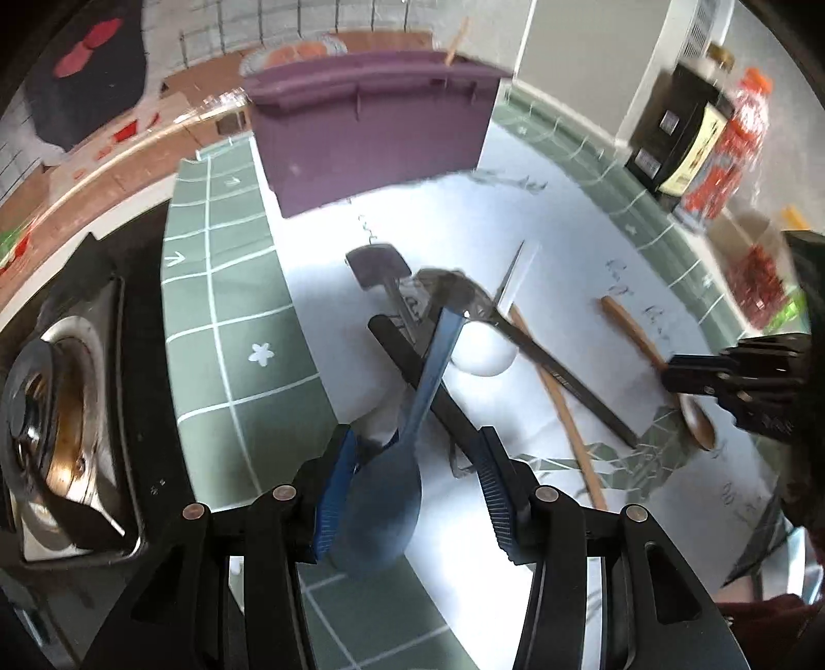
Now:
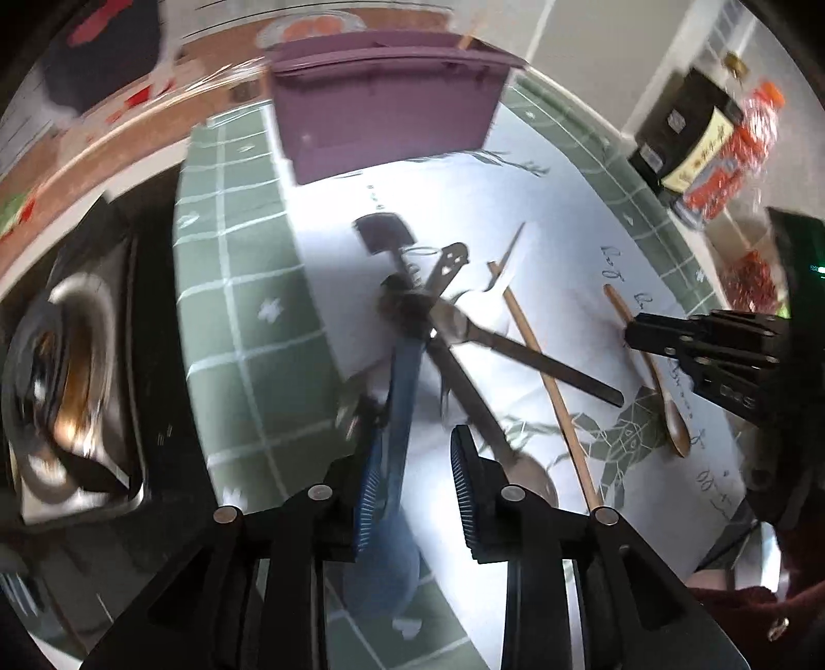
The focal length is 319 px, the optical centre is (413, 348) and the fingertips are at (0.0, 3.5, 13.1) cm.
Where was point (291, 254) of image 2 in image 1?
[281, 293]
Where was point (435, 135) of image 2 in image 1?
[427, 157]
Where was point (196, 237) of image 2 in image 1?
[184, 277]
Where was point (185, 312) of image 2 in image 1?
[172, 355]
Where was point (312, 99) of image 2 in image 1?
[296, 126]
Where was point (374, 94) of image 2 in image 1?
[360, 117]
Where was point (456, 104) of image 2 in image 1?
[445, 123]
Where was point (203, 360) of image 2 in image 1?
[195, 410]
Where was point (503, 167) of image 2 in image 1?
[498, 187]
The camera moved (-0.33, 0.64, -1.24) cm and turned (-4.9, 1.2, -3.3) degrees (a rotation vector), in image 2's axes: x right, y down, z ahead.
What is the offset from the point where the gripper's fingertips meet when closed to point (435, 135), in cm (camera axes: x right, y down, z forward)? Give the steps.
In image 1: (427, 157)
Lens distortion: too large to triangulate
Depth by eye: about 22.1 cm
Right of the camera: about 1.8 cm
Down from the camera: about -17.7 cm
Offset = (right, down, depth) - fingertips = (1.8, -17.7, 22.1) - (0.0, 3.5, 13.1) = (1.8, -21.2, 9.0) cm
Would closing now pinch that exact spot? no
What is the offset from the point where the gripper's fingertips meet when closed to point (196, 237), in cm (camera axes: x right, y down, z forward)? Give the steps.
In image 1: (184, 277)
Lens distortion: large, but it mostly cancels out here
Without the rotation = (184, 277) rotated by (4.9, -1.2, 3.3) degrees = (173, 232)
Shift in x = 173 - 196 = -23 px
Pixels from centre = 173 - 413 = -240 px
Depth = (focal length * move right - pixels from centre * move ahead) / shift = (319 * (-0.33) - (-240) * (-1.24)) / (-23) = (-105.27 - 297.6) / (-23) = -402.87 / (-23) = 17.5 cm
Right of the camera: about -15.3 cm
Down from the camera: about -7.8 cm
Offset = (right, down, depth) - fingertips = (-15.3, -7.8, 17.5) - (0.0, 3.5, 13.1) = (-15.3, -11.3, 4.4) cm
Would closing now pinch that exact spot? no
